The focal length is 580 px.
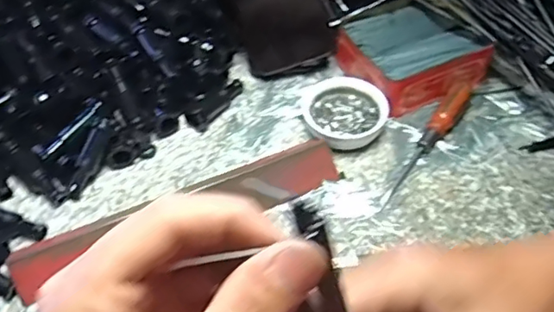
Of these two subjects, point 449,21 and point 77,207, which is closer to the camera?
point 77,207

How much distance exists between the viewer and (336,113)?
0.53m

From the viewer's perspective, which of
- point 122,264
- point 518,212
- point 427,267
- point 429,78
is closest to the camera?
point 122,264

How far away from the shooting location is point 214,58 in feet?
1.84

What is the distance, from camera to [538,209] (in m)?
0.47

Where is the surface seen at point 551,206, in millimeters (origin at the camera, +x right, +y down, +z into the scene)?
(226, 42, 475)

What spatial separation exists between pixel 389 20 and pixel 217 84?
0.18 metres

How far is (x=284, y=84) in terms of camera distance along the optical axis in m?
0.57

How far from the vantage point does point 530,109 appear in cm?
54.5

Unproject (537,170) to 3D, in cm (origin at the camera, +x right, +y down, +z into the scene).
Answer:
(22.6, 1.2, 50.2)

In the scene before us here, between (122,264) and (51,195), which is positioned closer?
(122,264)

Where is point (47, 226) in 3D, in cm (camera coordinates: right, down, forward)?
(-18.4, 5.6, 46.3)

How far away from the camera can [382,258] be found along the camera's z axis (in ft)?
0.84

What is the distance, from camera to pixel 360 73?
0.55 m

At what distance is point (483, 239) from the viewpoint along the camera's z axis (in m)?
0.45

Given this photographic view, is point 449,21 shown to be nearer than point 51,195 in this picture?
No

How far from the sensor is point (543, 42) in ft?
1.71

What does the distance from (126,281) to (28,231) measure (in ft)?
1.08

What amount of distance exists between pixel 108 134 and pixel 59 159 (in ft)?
0.14

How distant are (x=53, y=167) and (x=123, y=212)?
69mm

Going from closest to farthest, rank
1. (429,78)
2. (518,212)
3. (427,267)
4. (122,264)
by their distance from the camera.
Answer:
(122,264), (427,267), (518,212), (429,78)

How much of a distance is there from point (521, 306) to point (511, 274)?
1.5 cm

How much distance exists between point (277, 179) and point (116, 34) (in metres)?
0.20
